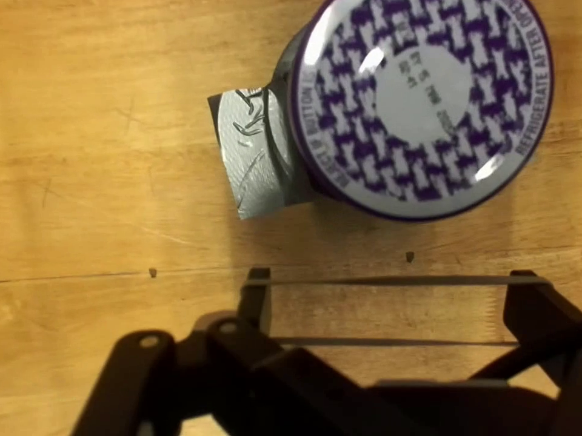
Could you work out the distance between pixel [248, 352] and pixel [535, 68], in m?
0.095m

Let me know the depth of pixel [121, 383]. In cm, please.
9.4cm

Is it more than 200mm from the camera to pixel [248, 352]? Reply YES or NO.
NO

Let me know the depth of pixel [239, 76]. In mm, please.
238mm

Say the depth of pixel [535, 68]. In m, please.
0.103m

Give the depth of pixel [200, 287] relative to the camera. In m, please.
0.267m

